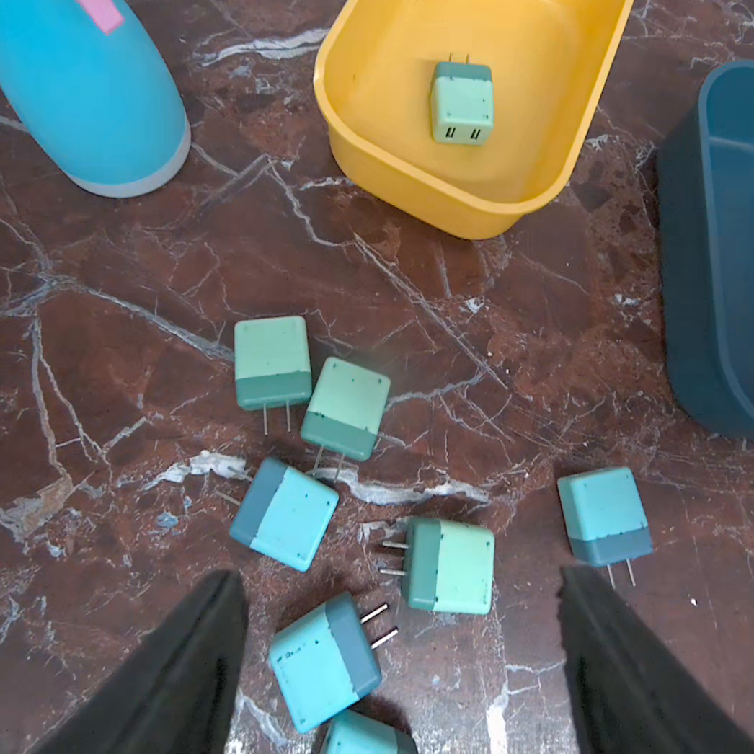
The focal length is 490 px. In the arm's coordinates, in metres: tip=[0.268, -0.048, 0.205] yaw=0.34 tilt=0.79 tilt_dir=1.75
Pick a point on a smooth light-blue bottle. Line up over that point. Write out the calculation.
Smooth light-blue bottle: pixel (88, 85)
Going straight down, the gripper lands at: (345, 519)
Offset right in the picture ≈ -0.136 m
Offset up in the picture ≈ 0.192 m
Picture right, in the arm's axes = (cos(yaw), sin(yaw)) = (cos(0.34), sin(0.34)) = (0.943, 0.333)
Picture up, in the arm's axes = (-sin(yaw), cos(yaw)) = (-0.333, 0.943)
Move = offset right × picture right + offset up × picture up = -0.136 × (0.943, 0.333) + 0.192 × (-0.333, 0.943) = (-0.192, 0.136) m
New position = tip + move = (0.268, -0.048) + (-0.192, 0.136) = (0.076, 0.088) m
Length of the move = √((-0.192)² + 0.136²) = 0.235 m
Lined up before moving (within 0.02 m)? 0.235 ≥ 0.02, so no
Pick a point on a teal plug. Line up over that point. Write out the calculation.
Teal plug: pixel (463, 82)
Going straight down, the gripper lands at: (345, 519)
Offset right in the picture ≈ 0.072 m
Offset up in the picture ≈ 0.265 m
Picture right, in the arm's axes = (cos(yaw), sin(yaw)) = (cos(0.34), sin(0.34)) = (0.943, 0.333)
Picture up, in the arm's axes = (-sin(yaw), cos(yaw)) = (-0.333, 0.943)
Move = offset right × picture right + offset up × picture up = 0.072 × (0.943, 0.333) + 0.265 × (-0.333, 0.943) = (-0.020, 0.274) m
New position = tip + move = (0.268, -0.048) + (-0.020, 0.274) = (0.248, 0.226) m
Length of the move = √((-0.020)² + 0.274²) = 0.275 m
Lined up before moving (within 0.02 m)? 0.275 ≥ 0.02, so no
